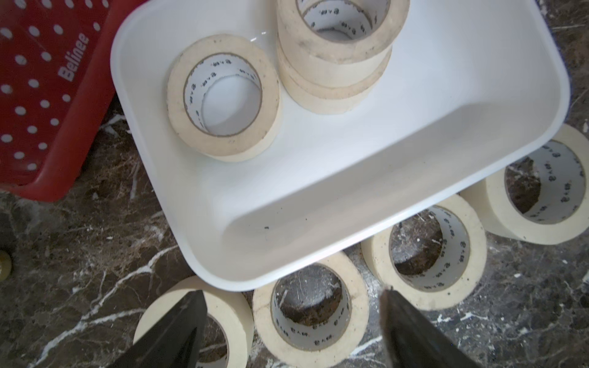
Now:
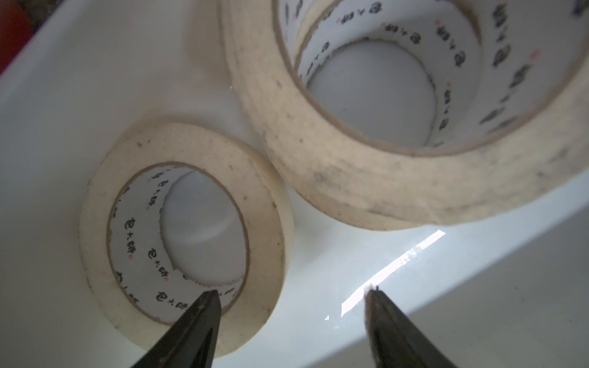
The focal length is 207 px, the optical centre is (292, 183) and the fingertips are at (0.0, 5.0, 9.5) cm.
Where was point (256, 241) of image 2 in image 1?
[266, 97]
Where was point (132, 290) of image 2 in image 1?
[191, 117]
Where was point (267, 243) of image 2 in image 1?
[271, 99]
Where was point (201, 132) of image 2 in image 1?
[248, 42]
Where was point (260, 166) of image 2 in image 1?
[273, 64]
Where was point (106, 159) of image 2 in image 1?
[194, 44]
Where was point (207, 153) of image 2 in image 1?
[249, 52]
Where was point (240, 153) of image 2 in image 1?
[265, 55]
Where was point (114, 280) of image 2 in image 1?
[183, 107]
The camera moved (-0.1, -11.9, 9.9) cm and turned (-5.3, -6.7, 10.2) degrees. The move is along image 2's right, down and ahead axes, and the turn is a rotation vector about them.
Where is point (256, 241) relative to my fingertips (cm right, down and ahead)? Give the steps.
Same point in image 1: (266, 97)
Lens distortion: small, but non-square pixels can throw off triangulation
Depth: about 9.7 cm
Right of the camera: about -1.7 cm
Down from the camera: about 2.5 cm
From the fingertips = (right, down, depth) - fingertips = (-1.7, 2.5, 9.7) - (0.0, 5.0, 9.5) = (-1.7, -2.5, 0.2) cm
Between the fingers? no
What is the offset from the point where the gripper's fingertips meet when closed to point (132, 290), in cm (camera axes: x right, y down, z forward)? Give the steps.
Same point in image 1: (191, 117)
Lens distortion: small, but non-square pixels can throw off triangulation
Depth: about 11.2 cm
Right of the camera: about -8.7 cm
Down from the camera: about 5.5 cm
From the fingertips = (right, down, depth) - fingertips = (-8.7, 5.5, 11.2) - (0.0, 5.0, 9.5) = (-8.7, 0.5, 1.7) cm
Between the fingers? no
